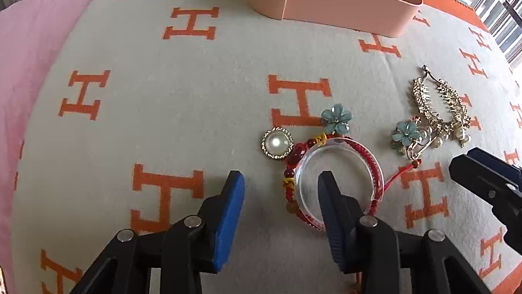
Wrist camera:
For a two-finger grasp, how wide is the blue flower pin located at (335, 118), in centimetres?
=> 2.0
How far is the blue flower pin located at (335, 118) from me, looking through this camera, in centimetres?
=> 14.9
